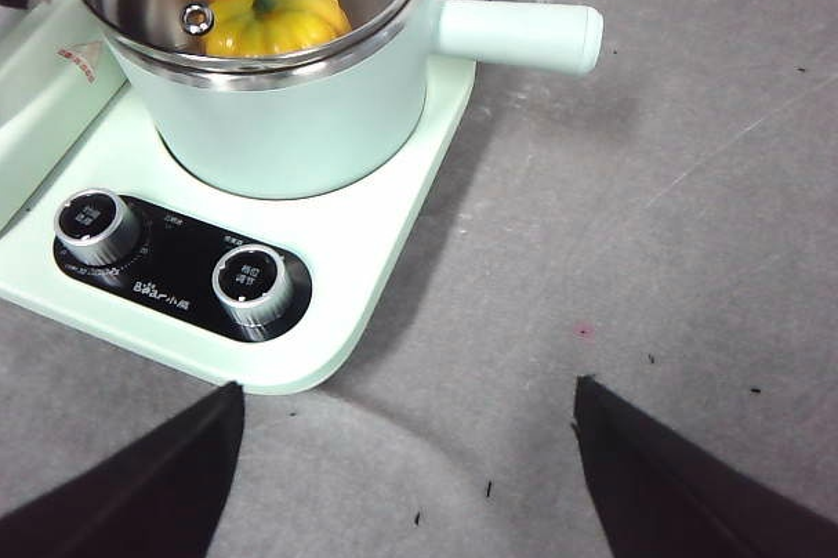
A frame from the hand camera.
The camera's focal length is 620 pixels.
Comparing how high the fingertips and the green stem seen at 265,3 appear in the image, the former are lower.
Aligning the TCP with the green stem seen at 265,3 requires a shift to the left.
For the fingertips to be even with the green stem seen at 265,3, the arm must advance 0.24 m.
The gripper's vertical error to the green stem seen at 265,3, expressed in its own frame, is 0.07 m up.
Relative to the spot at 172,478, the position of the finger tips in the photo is higher.
